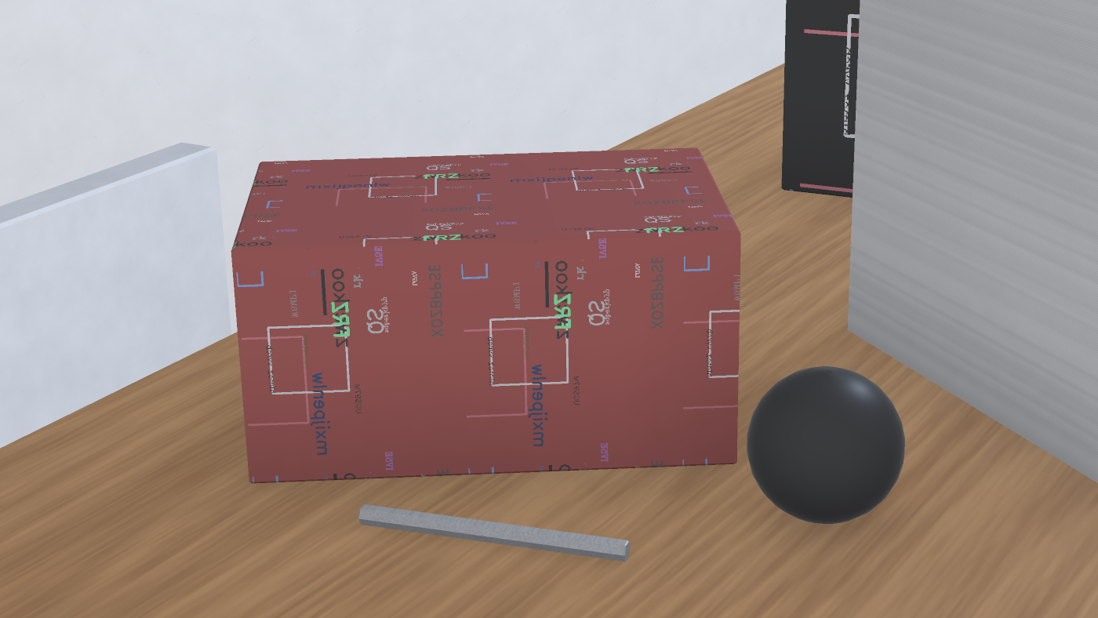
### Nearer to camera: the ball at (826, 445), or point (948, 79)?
The ball at (826, 445)

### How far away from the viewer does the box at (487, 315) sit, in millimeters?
502 mm

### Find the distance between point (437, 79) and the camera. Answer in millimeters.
3020 mm

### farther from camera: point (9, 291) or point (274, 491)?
Point (9, 291)

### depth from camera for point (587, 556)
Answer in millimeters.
473 mm

